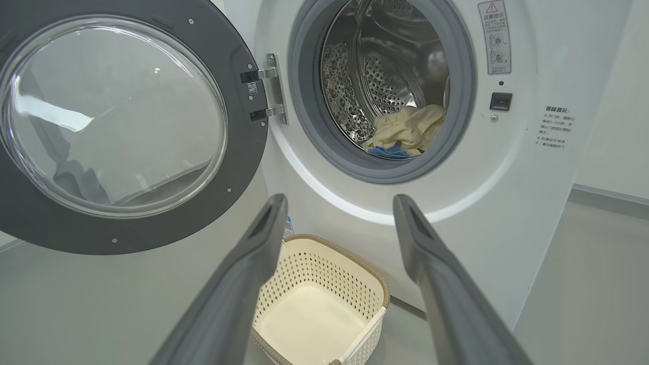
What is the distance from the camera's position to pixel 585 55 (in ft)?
0.874

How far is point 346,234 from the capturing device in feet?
1.985

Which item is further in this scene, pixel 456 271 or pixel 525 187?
pixel 525 187

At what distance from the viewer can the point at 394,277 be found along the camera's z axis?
1.886ft

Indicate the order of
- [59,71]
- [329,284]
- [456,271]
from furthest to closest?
[329,284], [59,71], [456,271]

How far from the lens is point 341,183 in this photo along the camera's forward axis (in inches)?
22.23

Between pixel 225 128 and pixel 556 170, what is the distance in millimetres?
508

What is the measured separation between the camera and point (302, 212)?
670 millimetres

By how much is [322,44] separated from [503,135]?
34.5 centimetres

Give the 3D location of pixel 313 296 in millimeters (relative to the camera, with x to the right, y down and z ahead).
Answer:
(-28, 282, 654)

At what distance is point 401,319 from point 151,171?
22.93 inches

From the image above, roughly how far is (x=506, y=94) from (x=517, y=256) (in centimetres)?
23.6

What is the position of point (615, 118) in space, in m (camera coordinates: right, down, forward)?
(0.807, -0.181, 0.714)

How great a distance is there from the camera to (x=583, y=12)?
25.7 cm

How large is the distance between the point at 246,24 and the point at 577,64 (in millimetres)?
497

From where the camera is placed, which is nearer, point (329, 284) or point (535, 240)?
point (535, 240)

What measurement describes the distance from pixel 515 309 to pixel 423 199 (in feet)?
0.785

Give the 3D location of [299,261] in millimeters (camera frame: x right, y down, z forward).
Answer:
(-62, 195, 661)

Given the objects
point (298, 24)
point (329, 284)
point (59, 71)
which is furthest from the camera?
point (329, 284)

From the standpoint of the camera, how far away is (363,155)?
57.4 centimetres

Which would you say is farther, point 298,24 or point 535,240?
point 298,24

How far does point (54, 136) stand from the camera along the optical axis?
14.06 inches

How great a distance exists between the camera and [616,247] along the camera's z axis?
2.265 feet
